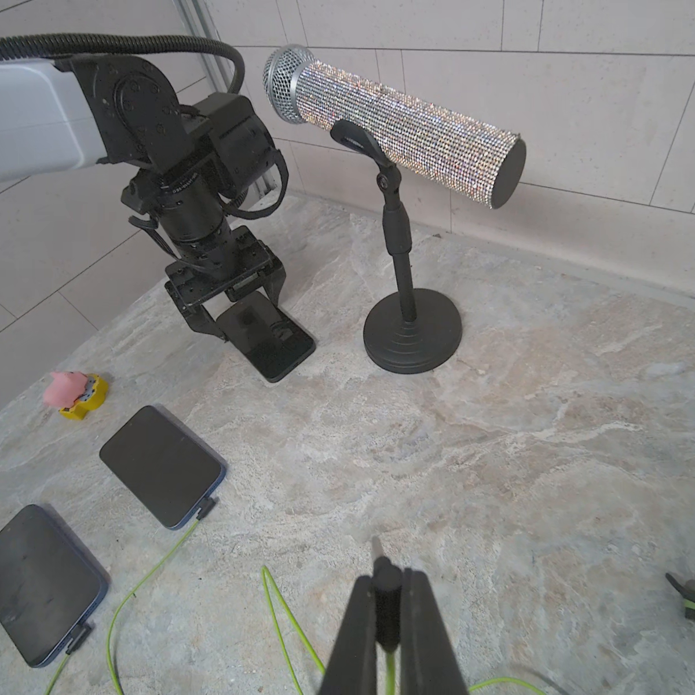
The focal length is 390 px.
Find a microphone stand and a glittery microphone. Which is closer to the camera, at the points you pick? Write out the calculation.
Microphone stand: pixel (414, 326), depth ≈ 44.2 cm
Glittery microphone: pixel (446, 146), depth ≈ 24.5 cm
Compare the depths: 24.5 < 44.2
Closer to the camera: glittery microphone
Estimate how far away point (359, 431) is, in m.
0.401
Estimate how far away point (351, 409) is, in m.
0.418
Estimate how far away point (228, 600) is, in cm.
32.8
